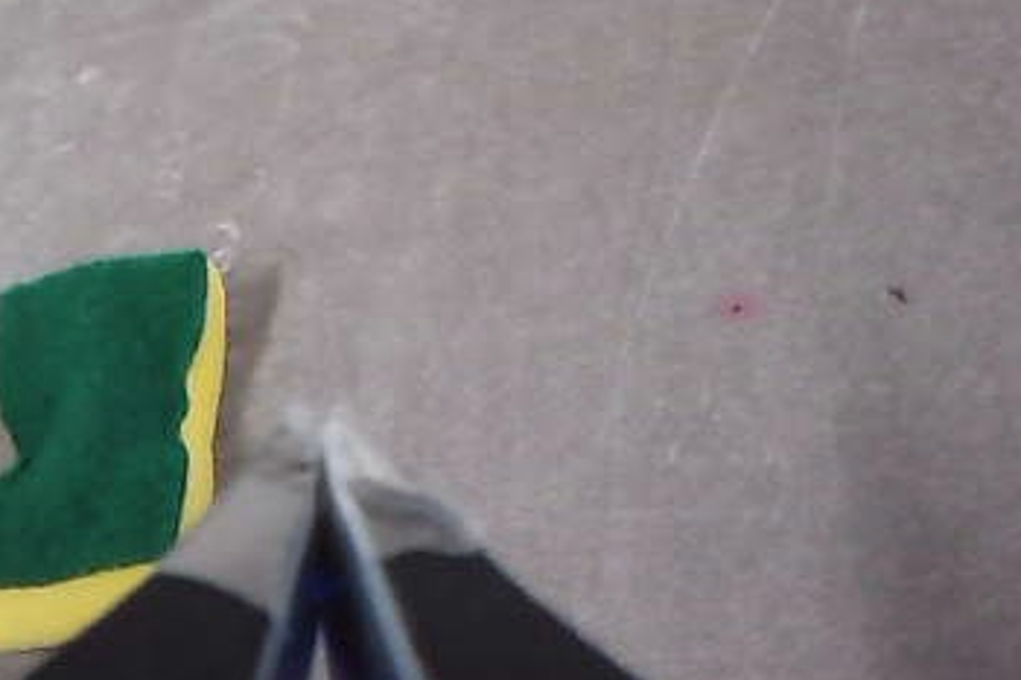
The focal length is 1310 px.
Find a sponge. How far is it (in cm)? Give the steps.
Location: (97, 430)
Endpoints: (4, 428), (217, 479)
Apparent span = √((217 - 4)² + (479 - 428)²) = 219 px
Actual span ≈ 6.0 cm
Depth = focal length × actual span / apparent span = 1310 × 6.0 / 219 = 35.9 cm
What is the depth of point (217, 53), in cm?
49.0
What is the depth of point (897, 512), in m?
0.284
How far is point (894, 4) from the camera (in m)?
0.383
